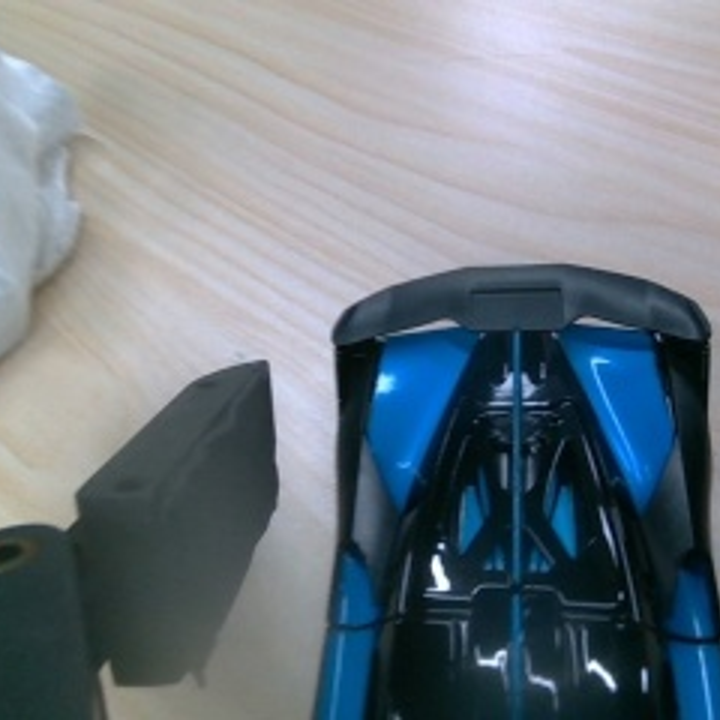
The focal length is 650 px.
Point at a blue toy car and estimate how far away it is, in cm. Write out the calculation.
Location: (526, 598)
Endpoints: (340, 493), (706, 493)
Size in pixels = 706 - 340 = 366 px
True size ≈ 5.0 cm
Depth = focal length × true size / size in pixels = 650 × 5.0 / 366 = 8.9 cm
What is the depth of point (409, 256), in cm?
17.2
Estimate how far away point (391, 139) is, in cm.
19.7
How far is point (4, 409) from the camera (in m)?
0.162
